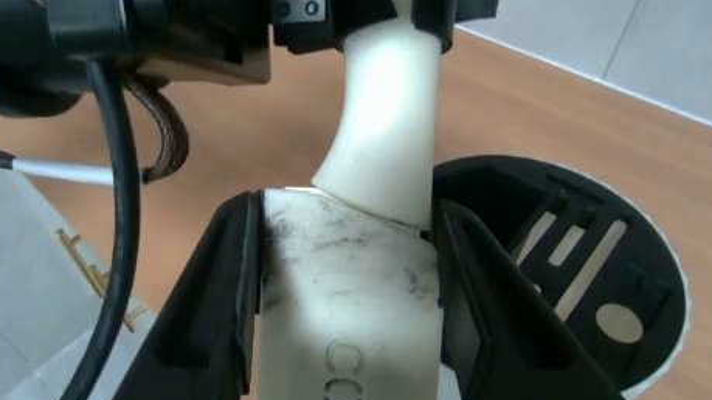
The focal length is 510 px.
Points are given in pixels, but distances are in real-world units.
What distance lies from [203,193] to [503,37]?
1.637 ft

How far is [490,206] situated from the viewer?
288 millimetres

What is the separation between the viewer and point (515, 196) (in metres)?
0.29

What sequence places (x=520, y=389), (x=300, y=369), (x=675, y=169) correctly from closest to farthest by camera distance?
(x=520, y=389) → (x=300, y=369) → (x=675, y=169)

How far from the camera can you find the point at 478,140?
63.7 cm

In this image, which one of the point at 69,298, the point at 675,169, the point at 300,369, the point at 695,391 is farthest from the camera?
the point at 69,298

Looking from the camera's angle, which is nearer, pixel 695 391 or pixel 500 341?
pixel 500 341

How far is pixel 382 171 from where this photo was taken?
125 millimetres

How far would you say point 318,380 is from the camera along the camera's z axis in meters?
0.12

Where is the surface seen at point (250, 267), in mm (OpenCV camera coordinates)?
(-23, 14, 106)

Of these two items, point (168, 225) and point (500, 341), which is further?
point (168, 225)

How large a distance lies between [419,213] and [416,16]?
0.05 m

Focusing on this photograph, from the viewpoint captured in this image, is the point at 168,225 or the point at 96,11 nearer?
the point at 96,11

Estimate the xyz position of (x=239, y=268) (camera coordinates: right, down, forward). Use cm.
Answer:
(-2.3, 1.4, 10.0)

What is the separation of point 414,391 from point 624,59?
693 millimetres

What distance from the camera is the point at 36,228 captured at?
3.264 ft

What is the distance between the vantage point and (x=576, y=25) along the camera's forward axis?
2.303 feet

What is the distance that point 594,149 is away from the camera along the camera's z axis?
2.063ft

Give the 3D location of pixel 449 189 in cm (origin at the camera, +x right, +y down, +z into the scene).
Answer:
(5.1, -0.6, 29.2)

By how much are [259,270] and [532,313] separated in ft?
0.20

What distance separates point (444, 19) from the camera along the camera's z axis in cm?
13.3

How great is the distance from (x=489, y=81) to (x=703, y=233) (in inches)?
12.63

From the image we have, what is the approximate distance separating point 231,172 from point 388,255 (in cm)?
48.8
